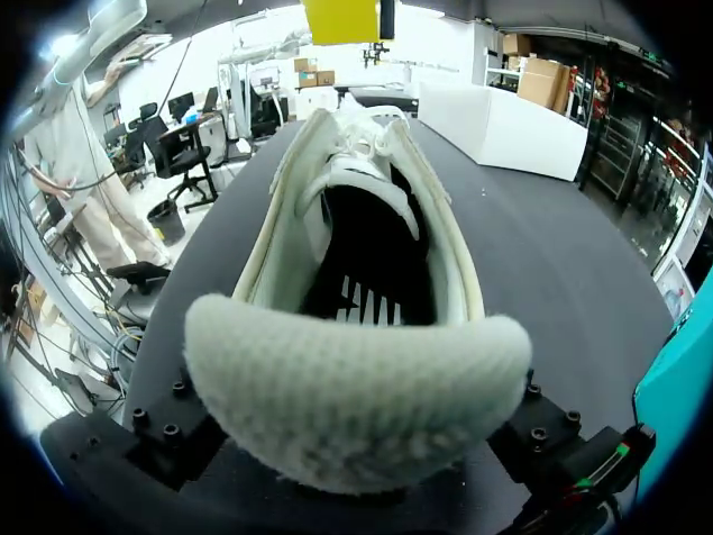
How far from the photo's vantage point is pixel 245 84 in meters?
1.435

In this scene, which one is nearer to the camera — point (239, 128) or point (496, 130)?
point (496, 130)

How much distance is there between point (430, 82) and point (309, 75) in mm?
3578

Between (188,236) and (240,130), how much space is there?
39.38 inches

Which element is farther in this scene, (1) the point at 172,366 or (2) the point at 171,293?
(2) the point at 171,293

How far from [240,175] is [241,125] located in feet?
6.155

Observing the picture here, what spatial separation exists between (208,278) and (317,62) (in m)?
4.091

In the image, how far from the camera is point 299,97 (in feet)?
9.037

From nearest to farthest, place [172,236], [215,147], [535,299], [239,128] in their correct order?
[535,299]
[172,236]
[239,128]
[215,147]

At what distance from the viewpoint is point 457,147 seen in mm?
410

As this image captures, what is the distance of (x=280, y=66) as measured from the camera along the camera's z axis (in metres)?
2.714

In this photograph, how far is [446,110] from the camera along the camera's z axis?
412 mm

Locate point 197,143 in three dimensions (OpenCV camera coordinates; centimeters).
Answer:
(-122.4, -94.0, 133.0)

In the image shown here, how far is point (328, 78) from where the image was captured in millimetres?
2855

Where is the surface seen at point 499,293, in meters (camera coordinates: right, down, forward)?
(0.110, 0.021, 0.159)

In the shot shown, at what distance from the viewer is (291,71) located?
2792mm

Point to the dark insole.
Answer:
(368,279)

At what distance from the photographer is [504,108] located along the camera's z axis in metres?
0.263
